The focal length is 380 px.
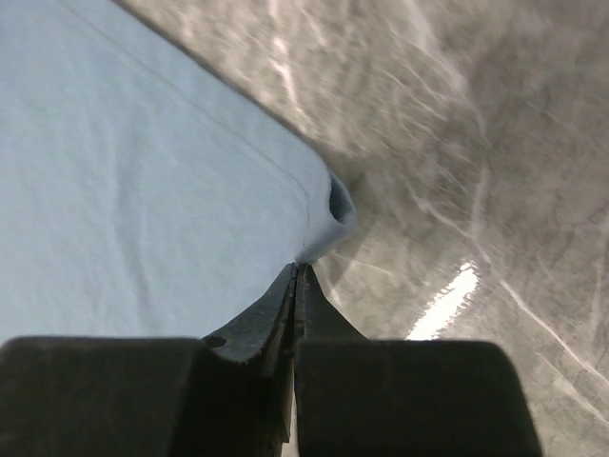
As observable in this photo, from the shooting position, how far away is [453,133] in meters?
0.141

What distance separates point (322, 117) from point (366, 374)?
0.140m

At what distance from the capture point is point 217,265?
0.694 ft

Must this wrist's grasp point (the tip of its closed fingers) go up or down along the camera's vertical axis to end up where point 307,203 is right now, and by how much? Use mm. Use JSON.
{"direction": "up", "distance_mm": 29}

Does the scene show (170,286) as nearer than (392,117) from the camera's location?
No

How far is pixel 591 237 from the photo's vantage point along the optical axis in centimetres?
13.4

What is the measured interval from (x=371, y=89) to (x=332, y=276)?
0.087 meters

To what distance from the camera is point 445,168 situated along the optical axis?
5.75 inches

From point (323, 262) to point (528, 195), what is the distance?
92 mm

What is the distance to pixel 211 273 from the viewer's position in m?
0.215

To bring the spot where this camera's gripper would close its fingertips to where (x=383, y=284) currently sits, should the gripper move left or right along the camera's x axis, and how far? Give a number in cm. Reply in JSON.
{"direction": "right", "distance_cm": 3.8}

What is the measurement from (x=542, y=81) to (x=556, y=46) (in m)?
0.011

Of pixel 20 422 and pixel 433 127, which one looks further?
pixel 433 127

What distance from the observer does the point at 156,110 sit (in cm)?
19.1

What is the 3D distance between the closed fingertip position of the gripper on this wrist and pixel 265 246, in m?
0.049

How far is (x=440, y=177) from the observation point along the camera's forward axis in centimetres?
14.8

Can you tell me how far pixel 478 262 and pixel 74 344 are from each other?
0.150 metres

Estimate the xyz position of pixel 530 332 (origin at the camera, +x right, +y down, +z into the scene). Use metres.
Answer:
(0.091, 0.044, 0.155)

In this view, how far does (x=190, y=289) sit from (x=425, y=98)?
0.169 m

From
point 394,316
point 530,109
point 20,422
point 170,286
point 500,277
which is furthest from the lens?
point 170,286

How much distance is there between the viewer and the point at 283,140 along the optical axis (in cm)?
16.8

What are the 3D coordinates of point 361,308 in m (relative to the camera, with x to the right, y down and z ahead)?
(0.024, 0.040, 0.183)

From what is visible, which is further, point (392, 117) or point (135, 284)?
point (135, 284)

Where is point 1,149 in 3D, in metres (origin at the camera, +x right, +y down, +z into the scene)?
(-0.213, -0.053, 0.254)

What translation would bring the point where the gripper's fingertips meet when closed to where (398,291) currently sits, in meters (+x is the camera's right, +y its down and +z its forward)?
(0.045, 0.012, 0.023)

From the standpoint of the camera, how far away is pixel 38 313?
12.28 inches

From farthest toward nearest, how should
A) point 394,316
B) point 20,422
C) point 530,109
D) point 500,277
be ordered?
1. point 394,316
2. point 500,277
3. point 530,109
4. point 20,422
